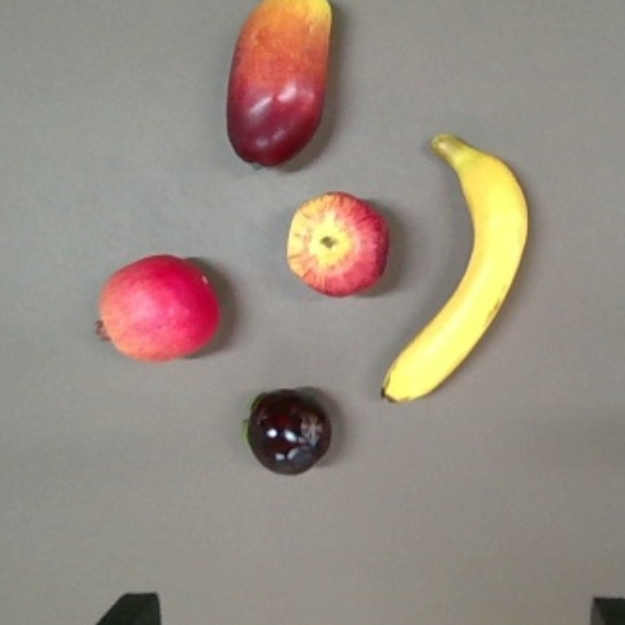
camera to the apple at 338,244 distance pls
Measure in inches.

18.6 in

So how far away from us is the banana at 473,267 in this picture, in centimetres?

49.3 cm

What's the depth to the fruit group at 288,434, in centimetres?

50.3 cm

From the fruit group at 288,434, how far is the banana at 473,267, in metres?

0.171 m

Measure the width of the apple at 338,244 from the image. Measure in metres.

0.066 m

